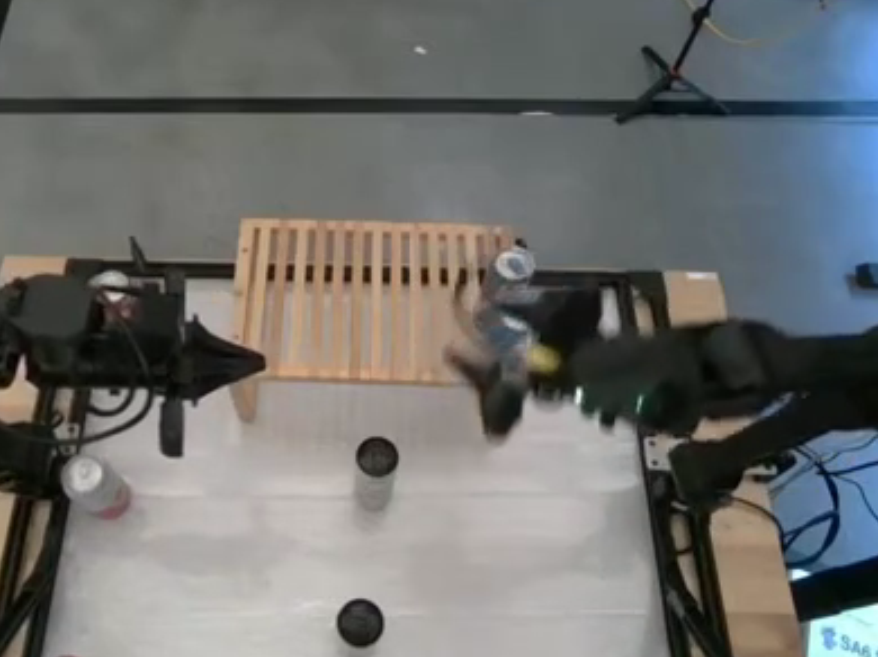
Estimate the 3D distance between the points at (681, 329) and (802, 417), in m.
0.31
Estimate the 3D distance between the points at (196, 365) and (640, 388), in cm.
37.2
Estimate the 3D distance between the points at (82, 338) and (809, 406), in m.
0.73
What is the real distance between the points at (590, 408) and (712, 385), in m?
0.10
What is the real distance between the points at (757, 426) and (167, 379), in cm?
66.2
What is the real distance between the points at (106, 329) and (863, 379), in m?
0.66
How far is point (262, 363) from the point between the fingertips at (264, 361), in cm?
0.9
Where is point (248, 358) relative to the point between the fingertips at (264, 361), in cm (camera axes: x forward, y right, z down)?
-1.1, -1.4, -0.2
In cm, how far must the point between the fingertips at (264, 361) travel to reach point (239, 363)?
2.8
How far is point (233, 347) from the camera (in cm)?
68.5
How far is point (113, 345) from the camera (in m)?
0.64
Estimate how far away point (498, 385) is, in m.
0.62
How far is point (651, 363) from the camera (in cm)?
51.7
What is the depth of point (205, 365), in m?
0.66
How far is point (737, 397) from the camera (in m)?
0.56
